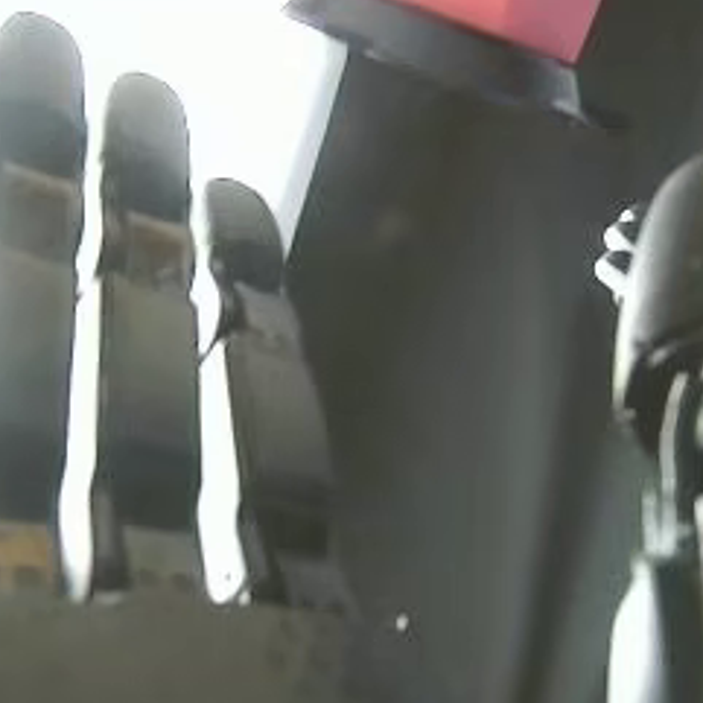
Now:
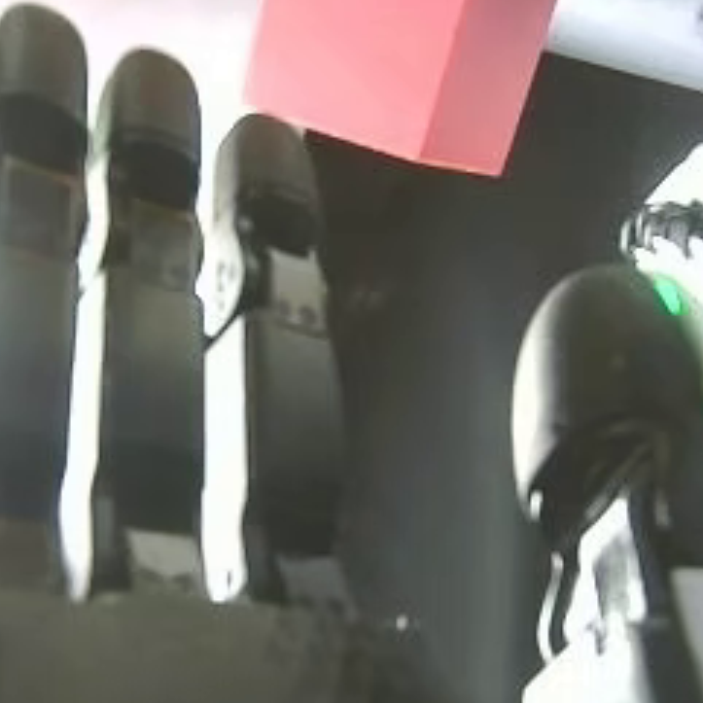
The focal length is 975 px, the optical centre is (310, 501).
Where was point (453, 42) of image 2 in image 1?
out of view
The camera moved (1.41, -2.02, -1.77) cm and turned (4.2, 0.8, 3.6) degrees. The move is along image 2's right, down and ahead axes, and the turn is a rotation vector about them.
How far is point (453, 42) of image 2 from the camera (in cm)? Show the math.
Same point in image 1: out of view, so can't triangulate
Depth by eye ~ 47.2 cm
